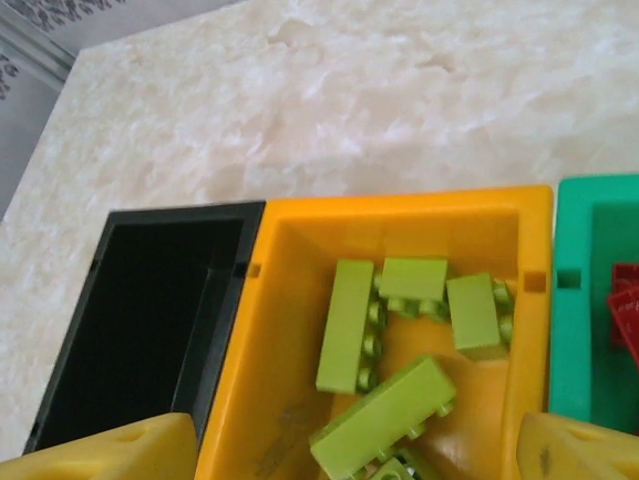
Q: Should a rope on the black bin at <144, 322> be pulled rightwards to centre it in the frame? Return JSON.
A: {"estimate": "yes"}
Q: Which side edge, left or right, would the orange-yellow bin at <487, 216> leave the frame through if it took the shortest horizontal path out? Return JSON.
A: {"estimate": "right"}
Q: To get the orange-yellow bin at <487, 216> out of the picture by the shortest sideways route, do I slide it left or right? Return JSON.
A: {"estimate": "right"}
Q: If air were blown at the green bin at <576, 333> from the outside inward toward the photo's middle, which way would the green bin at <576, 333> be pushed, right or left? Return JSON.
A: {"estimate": "left"}
